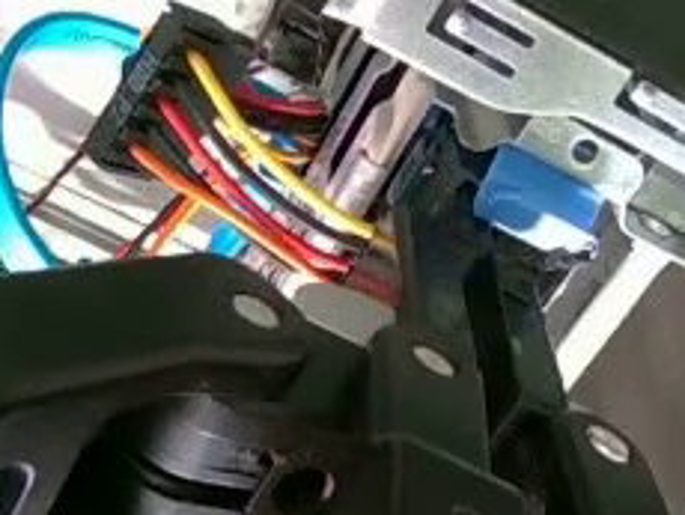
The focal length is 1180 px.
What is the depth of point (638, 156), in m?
0.152
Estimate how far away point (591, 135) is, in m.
0.150
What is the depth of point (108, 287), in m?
0.105
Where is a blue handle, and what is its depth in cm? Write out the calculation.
Position in the image: (534, 200)
Opposite edges: (483, 175), (599, 230)
Span in the image = sqrt((599 - 483)^2 + (230 - 175)^2) = 128 px
Real span: about 1.7 cm
Distance = focal length * real span / span in the image = 1180 * 1.7 / 128 = 15.7 cm
